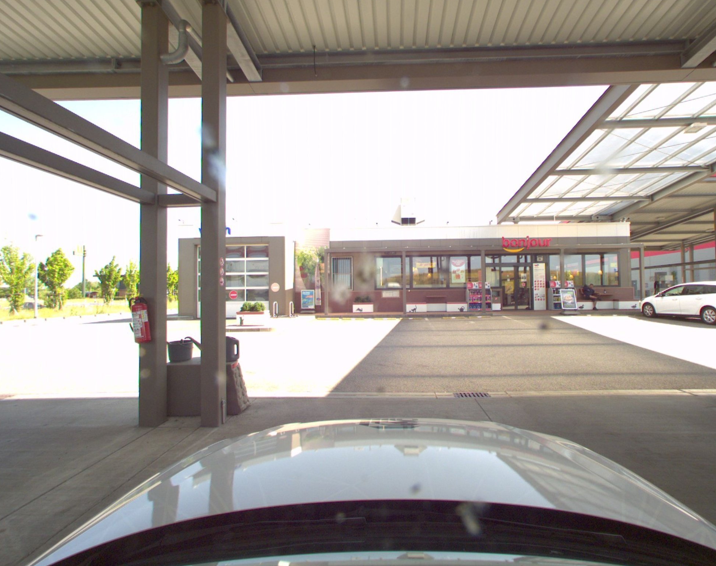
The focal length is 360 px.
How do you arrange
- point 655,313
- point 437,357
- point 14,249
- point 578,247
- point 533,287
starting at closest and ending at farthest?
1. point 437,357
2. point 655,313
3. point 578,247
4. point 533,287
5. point 14,249

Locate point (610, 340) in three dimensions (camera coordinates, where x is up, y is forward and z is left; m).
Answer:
(-1.49, 8.89, -6.61)

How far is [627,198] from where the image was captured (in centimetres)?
1458

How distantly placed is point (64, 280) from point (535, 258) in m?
36.3

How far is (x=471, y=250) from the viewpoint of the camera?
58.9ft

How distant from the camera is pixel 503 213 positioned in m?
17.2

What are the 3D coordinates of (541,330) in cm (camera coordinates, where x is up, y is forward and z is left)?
(-149, 1090, -581)

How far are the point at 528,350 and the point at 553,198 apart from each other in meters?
9.99

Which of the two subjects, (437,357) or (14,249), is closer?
(437,357)

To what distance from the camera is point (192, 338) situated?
4.53m

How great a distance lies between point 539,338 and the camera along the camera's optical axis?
9.61 m

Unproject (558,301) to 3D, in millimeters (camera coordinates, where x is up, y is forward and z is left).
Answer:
(-939, 17149, -10054)

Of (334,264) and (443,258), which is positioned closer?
(334,264)

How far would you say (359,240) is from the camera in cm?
1853

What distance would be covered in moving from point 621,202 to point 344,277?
14244mm

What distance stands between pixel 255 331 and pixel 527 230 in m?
13.9

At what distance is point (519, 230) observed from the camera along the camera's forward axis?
1772cm

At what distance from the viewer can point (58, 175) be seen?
313 cm

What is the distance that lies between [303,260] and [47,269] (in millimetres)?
25240

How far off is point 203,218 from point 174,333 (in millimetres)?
9470

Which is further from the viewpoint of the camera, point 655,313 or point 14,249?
point 14,249

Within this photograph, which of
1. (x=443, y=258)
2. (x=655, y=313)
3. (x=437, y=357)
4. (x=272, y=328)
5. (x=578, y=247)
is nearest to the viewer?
(x=437, y=357)

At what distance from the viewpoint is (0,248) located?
25.1 metres
